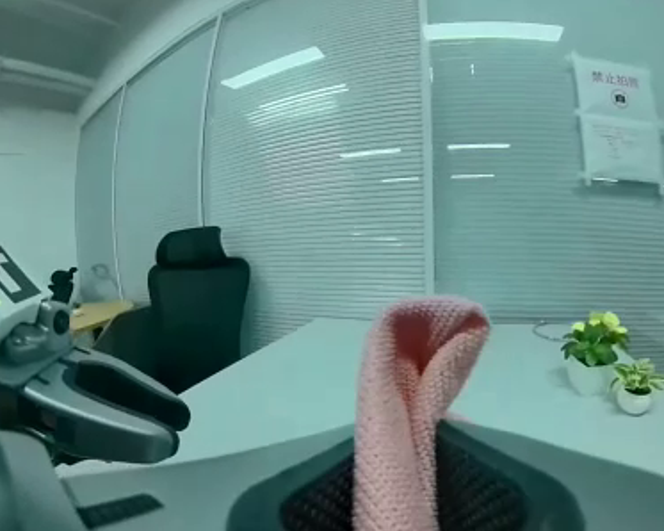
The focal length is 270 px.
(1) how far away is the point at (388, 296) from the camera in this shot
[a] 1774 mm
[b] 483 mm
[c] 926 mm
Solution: c
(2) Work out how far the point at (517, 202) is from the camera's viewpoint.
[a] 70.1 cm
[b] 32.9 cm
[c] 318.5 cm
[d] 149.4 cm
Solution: a
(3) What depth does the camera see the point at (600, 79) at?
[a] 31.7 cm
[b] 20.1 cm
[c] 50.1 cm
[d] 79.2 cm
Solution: c
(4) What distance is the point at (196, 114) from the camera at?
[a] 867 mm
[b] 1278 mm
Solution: b
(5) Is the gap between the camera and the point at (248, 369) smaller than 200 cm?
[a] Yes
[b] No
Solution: a
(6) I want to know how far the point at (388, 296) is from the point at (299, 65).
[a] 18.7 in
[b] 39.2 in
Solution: b
